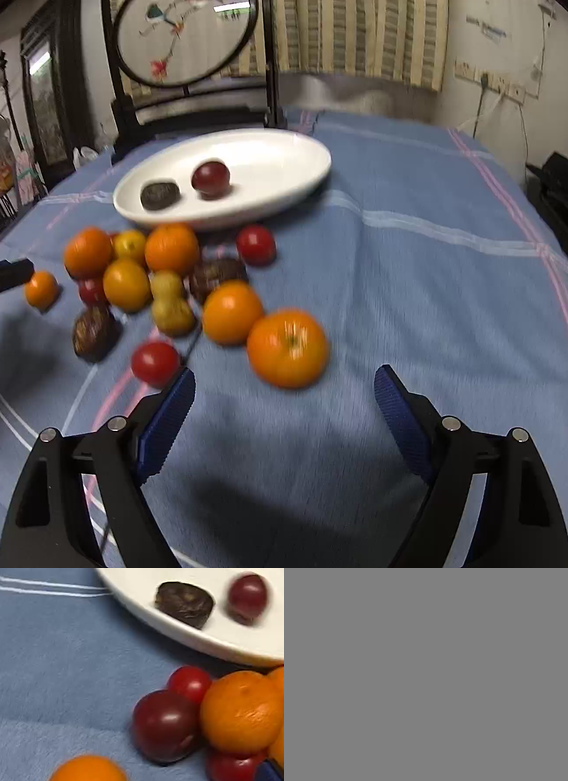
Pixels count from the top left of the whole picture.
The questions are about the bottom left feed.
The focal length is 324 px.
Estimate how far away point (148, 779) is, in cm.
17.1
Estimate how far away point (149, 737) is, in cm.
16.3
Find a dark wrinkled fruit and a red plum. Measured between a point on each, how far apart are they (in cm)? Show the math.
Dark wrinkled fruit: at (184, 604), depth ≈ 23.6 cm
Red plum: at (248, 595), depth ≈ 24.8 cm
Difference in the image plane ≈ 6.0 cm
Depth difference = 24.8 - 23.6 = 1.2 cm
Total distance = √(difference in the image plane² + depth difference²) = √(6.0² + 1.2²) = 6.1 cm
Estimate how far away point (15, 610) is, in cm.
24.7
